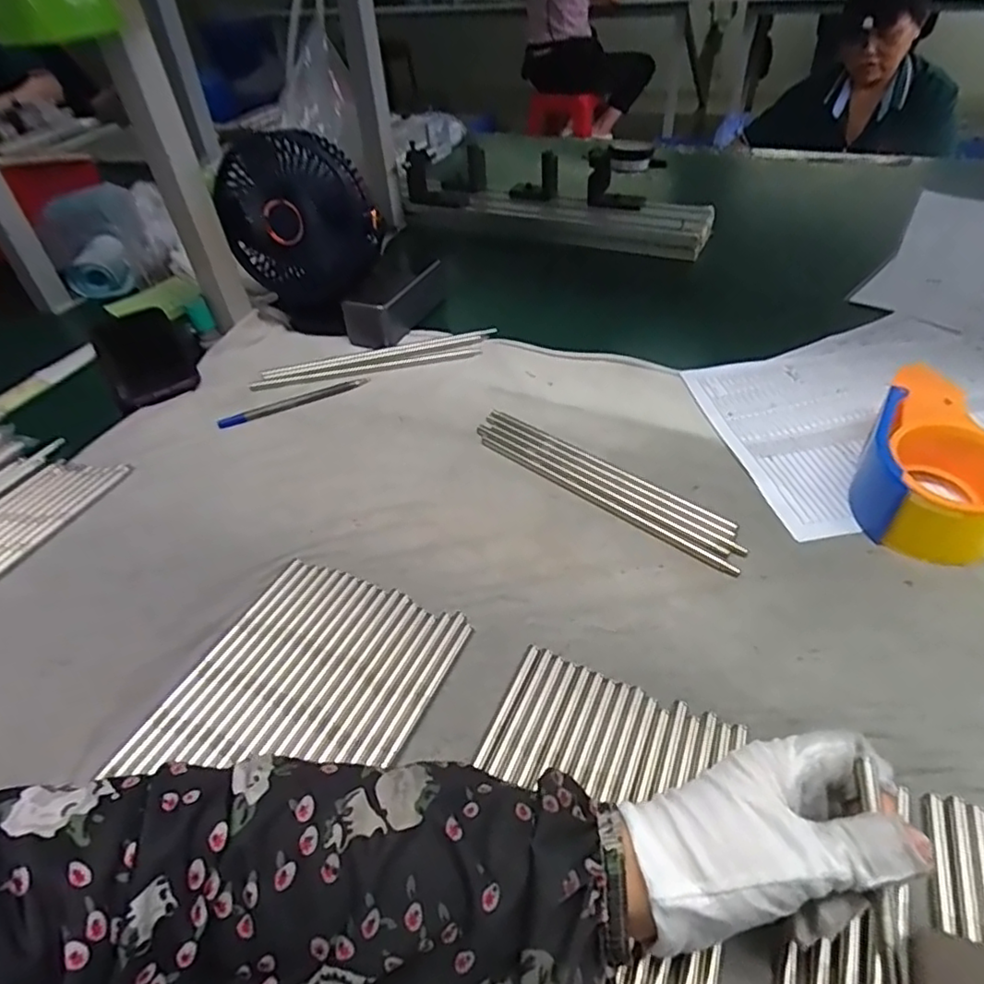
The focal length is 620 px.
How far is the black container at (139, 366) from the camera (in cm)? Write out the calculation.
Edge pixels: (104, 371), (194, 339)
Physical size ≈ 10.6 cm
Apparent size = √((194 - 104)² + (371 - 339)²) = 96 px
Depth = focal length · physical size / apparent size = 620 · 10.6 / 96 = 68.5 cm
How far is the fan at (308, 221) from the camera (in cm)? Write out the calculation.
Edge pixels: (289, 128), (289, 314)
Physical size ≈ 18.8 cm
Apparent size = 314 - 128 = 186 px
Depth = focal length · physical size / apparent size = 620 · 18.8 / 186 = 62.7 cm
